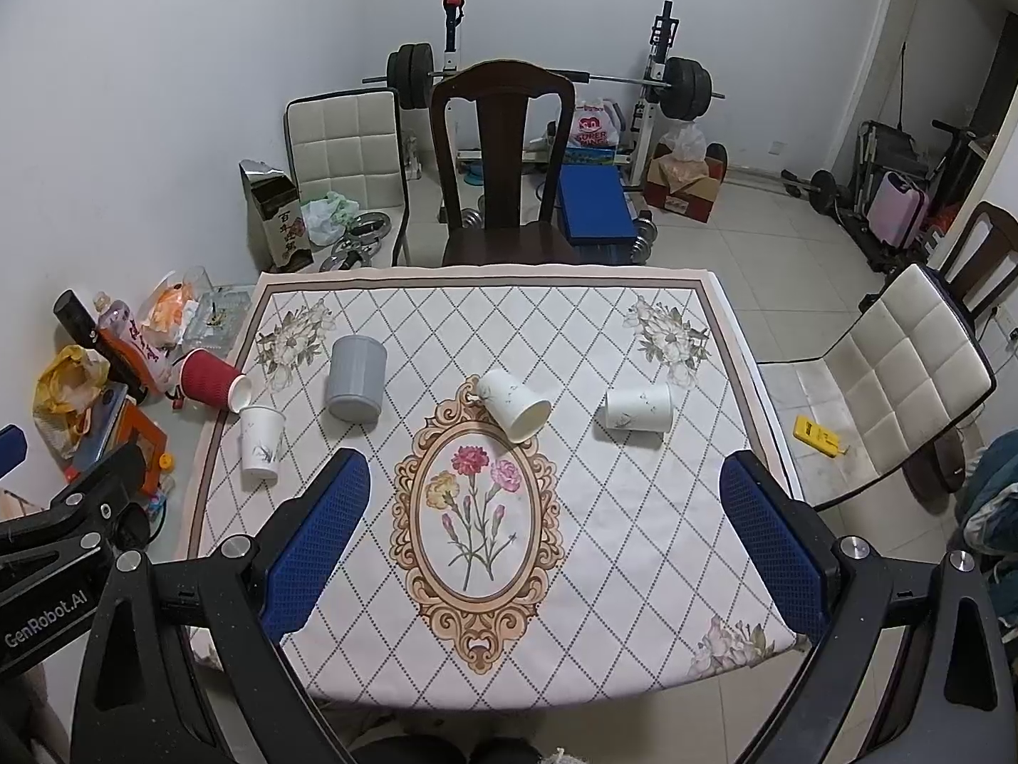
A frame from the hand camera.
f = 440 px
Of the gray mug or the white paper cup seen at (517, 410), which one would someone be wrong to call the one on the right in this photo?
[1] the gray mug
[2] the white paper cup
[1] the gray mug
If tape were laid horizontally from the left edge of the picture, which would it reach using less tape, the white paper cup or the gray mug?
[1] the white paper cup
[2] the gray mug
[2] the gray mug
